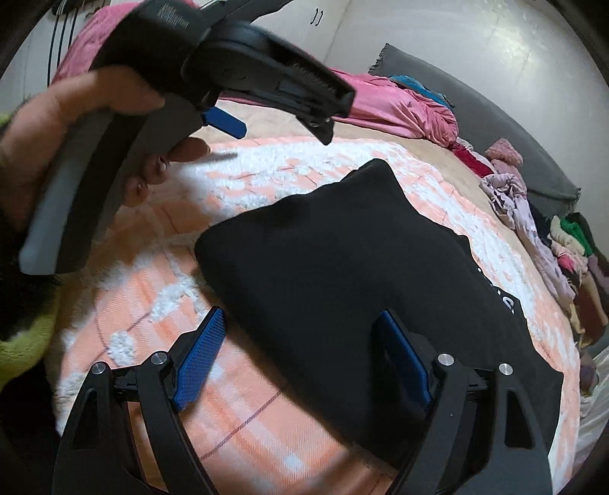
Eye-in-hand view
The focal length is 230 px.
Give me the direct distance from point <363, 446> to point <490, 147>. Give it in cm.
Around 192.0 cm, point to point.
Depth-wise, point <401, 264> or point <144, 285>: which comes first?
I'd say point <144, 285>.
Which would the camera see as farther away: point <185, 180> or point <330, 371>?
Point <185, 180> is farther.
